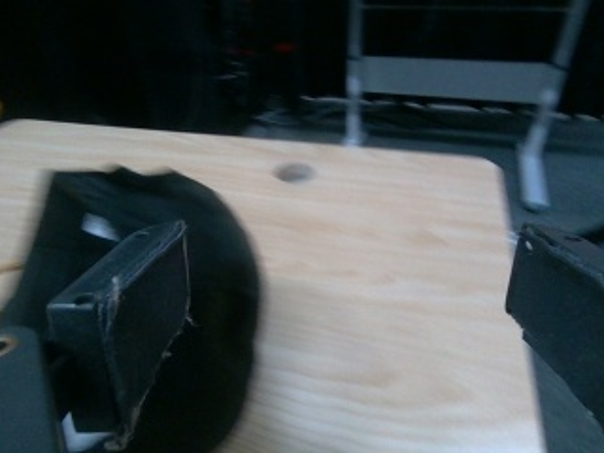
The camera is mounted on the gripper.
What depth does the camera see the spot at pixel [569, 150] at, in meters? about 1.815 m
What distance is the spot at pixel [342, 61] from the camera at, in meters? about 2.105 m
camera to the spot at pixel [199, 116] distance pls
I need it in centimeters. about 178.8 cm
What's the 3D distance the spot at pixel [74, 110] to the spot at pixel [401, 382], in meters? about 1.747 m
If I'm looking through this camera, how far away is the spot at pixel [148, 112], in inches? about 71.9 in
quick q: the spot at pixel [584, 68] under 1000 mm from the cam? no
